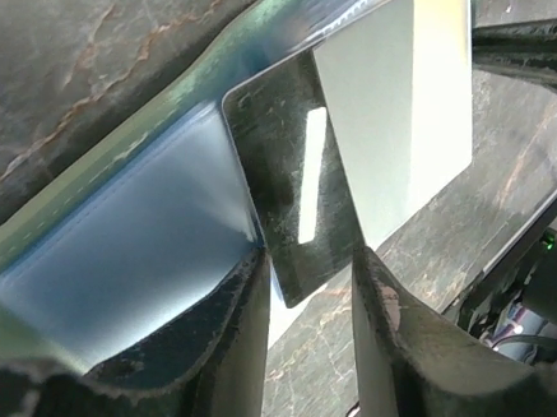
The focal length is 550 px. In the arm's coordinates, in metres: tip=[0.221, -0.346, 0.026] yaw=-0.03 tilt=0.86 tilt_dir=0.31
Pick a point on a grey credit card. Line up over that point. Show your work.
Grey credit card: pixel (302, 174)
Where the gripper would land: (301, 252)
Error right in the image ≈ 0.000 m
Error up in the image ≈ 0.026 m
Image right, in the arm's axes = (cos(yaw), sin(yaw)) = (cos(-0.03), sin(-0.03)) = (1.000, -0.030)
Image up, in the arm's axes = (-sin(yaw), cos(yaw)) = (0.030, 1.000)
Move = error right × image right + error up × image up = 0.000 × (1.000, -0.030) + 0.026 × (0.030, 1.000) = (0.001, 0.026) m
Target = tip + move = (0.221, -0.346) + (0.001, 0.026) = (0.222, -0.320) m
Length of the move = √(0.001² + 0.026²) = 0.026 m
Lined up before the move (within 0.02 m)? 0.026 ≥ 0.02, so no
